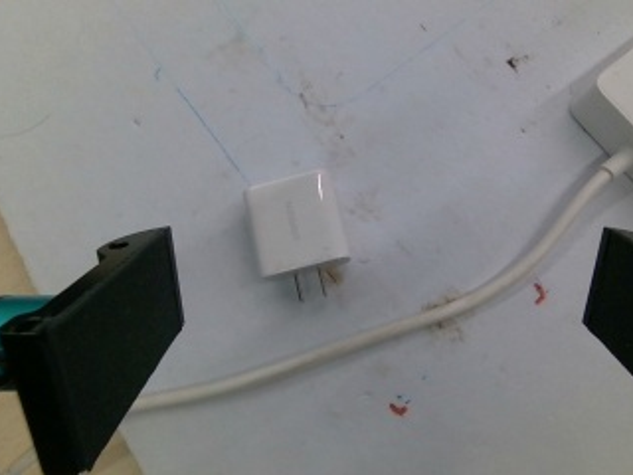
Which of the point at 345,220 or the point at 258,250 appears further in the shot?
the point at 345,220

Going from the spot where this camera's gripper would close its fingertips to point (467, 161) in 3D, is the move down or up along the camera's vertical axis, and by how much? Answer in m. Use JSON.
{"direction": "up", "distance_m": 0.051}

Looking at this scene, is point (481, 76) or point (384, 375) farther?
point (481, 76)

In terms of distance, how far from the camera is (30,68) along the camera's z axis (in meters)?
0.29

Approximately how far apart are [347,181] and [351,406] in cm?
12.4

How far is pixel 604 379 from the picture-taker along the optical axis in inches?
8.30

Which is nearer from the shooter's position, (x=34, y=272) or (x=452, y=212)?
(x=452, y=212)

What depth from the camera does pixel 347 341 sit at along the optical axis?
0.23 metres

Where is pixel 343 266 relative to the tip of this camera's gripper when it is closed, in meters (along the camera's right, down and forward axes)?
(-0.002, 0.008, 0.126)

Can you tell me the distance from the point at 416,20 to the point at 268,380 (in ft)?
0.76

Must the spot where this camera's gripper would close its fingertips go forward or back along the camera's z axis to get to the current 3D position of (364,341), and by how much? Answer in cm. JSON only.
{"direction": "forward", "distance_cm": 11.5}

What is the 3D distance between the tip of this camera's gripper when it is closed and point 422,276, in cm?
12.7

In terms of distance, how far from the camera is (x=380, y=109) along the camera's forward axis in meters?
0.25

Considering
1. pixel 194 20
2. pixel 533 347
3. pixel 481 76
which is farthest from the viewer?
pixel 194 20

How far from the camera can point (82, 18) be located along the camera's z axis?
291mm

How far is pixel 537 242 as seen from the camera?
0.23m

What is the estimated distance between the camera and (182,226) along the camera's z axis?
0.26 m

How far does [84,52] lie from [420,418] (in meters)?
0.30

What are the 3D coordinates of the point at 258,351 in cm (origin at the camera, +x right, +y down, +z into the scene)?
(-3.1, 6.2, 23.6)

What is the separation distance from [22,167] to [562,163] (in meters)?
0.32

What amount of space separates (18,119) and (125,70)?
74mm

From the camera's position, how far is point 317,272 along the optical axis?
240 mm

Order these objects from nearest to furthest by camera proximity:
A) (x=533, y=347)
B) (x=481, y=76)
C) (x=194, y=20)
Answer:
(x=533, y=347) → (x=481, y=76) → (x=194, y=20)

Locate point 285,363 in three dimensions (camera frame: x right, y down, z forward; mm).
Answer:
(-16, 67, 232)

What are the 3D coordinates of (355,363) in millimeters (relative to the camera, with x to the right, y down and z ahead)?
(21, 67, 228)

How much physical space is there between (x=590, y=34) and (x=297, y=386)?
0.877ft

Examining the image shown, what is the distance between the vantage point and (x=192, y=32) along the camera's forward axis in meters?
0.28
